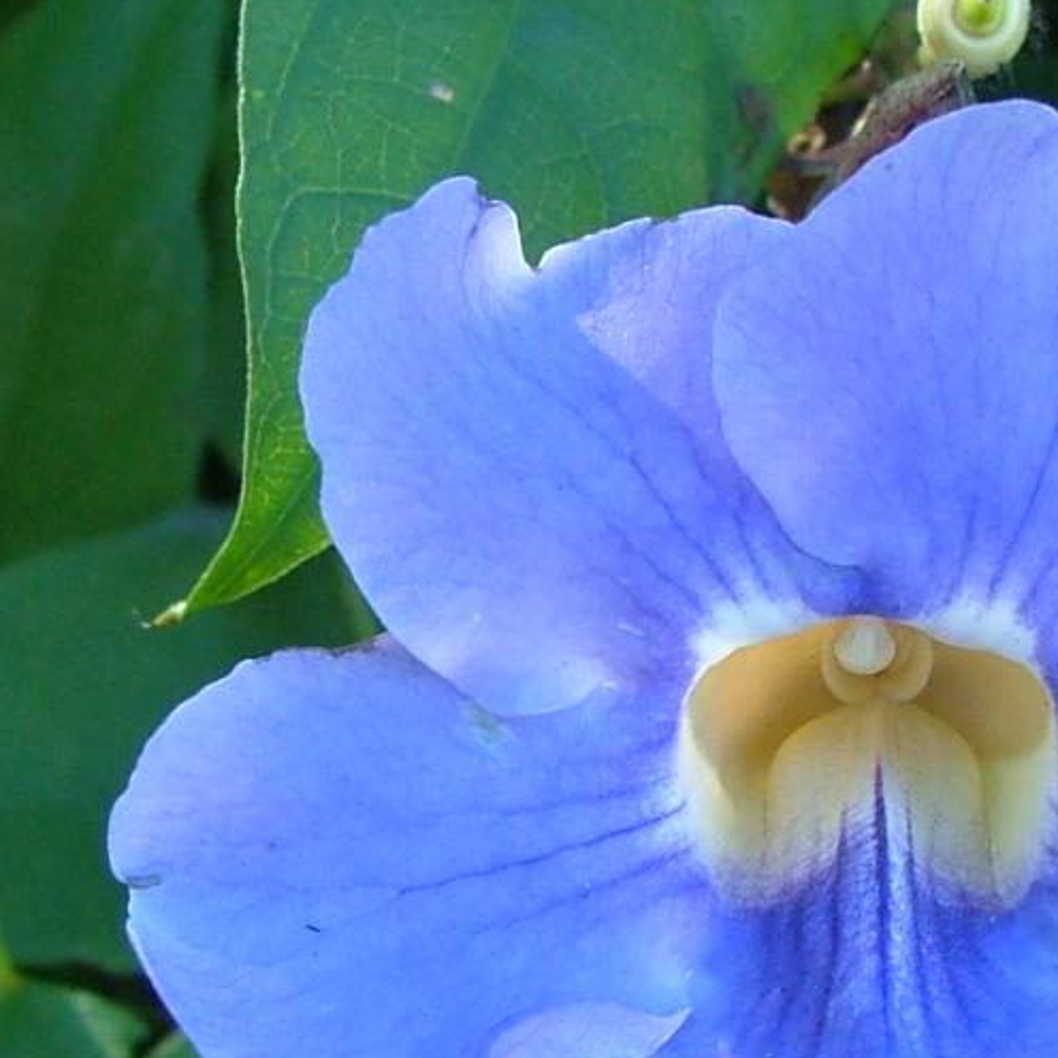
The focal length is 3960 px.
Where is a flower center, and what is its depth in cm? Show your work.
Position in the image: (869, 756)
Edge pixels: (683, 749), (1056, 764)
Apparent size = sqrt((1056 - 683)^2 + (764 - 749)^2) = 373 px
True size ≈ 1.9 cm
Depth = focal length * true size / apparent size = 3960 * 1.9 / 373 = 20.2 cm
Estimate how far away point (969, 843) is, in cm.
19.9
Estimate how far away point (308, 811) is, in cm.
17.5
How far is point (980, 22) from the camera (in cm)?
18.5
